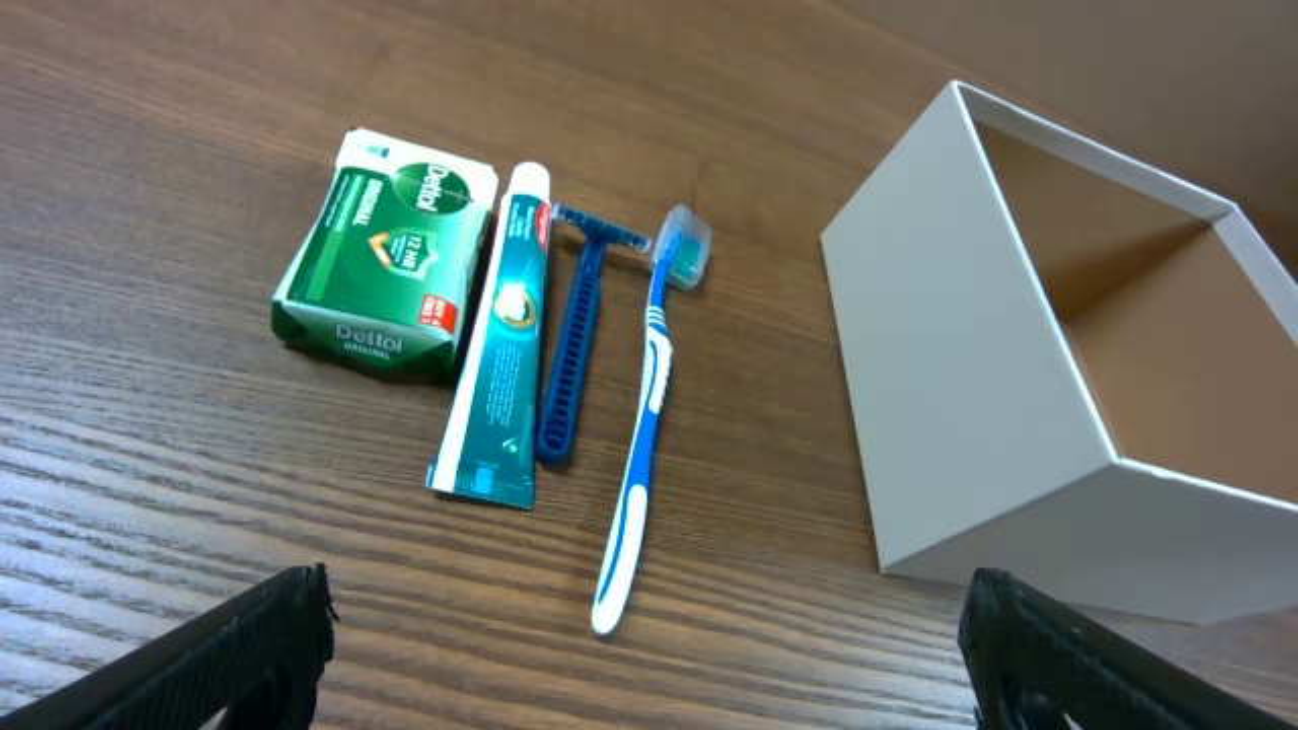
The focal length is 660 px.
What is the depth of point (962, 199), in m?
0.254
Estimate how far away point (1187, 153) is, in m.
0.648
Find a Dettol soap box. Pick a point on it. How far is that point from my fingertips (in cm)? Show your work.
Where the fingertips would meet: at (644, 599), depth ≈ 9.5 cm
Dettol soap box: at (372, 295), depth ≈ 20.5 cm
Ahead = object depth - fingertip depth = 20.5 - 9.5 = 11.0 cm
Right of the fingertips ≈ -8.6 cm
Down from the fingertips ≈ -5.6 cm
Total distance = √(ahead² + right² + down²) = √(11.0² + (-8.6)² + (-5.6)²) = 15.0 cm
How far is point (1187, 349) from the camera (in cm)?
33.6
